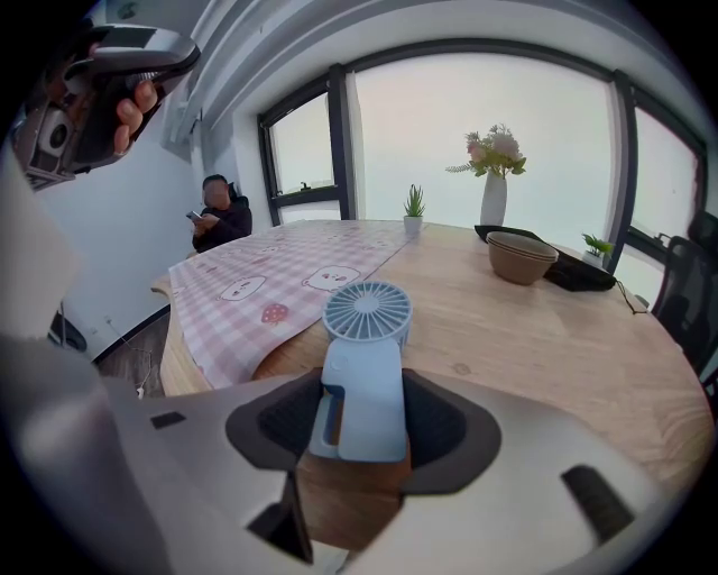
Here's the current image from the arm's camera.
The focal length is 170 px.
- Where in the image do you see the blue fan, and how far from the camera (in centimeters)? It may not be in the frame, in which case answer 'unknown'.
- (367, 315), 11.1 cm
